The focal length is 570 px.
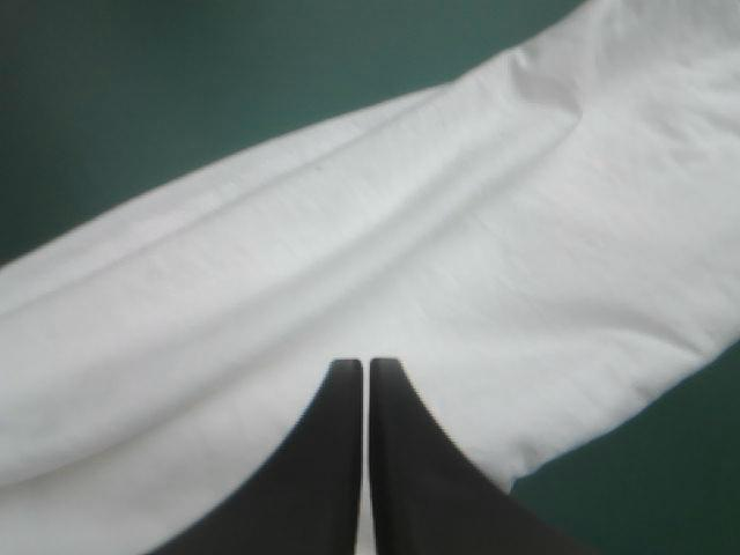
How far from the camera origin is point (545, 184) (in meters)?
0.251

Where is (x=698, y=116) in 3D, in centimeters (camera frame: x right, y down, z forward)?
(15.5, -6.2, 26.9)

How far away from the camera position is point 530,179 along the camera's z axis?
25.0 cm

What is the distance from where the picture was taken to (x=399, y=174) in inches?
9.23

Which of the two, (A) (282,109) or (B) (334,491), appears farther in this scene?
(A) (282,109)

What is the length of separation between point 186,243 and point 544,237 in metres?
0.145

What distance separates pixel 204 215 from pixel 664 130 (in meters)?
0.209

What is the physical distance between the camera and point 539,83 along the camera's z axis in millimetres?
263

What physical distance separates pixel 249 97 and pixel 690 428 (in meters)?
0.225

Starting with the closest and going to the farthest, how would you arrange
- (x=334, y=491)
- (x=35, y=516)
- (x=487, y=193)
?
(x=334, y=491) < (x=35, y=516) < (x=487, y=193)

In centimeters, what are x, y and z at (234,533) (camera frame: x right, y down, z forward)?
(-1.4, 3.0, 6.2)

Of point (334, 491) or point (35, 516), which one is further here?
point (35, 516)

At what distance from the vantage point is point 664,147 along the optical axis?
0.264 meters

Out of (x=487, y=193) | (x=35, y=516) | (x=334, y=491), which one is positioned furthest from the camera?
(x=487, y=193)

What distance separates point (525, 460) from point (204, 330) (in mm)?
129

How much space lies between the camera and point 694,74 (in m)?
0.276

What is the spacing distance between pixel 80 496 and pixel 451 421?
0.415 ft

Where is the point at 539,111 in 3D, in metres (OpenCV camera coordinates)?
(0.079, -0.062, 0.259)

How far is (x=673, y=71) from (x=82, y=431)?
0.292 meters

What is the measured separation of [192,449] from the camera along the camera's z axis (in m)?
0.191

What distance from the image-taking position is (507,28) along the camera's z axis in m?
0.270

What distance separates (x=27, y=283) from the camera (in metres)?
0.193

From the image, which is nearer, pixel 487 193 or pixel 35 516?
pixel 35 516
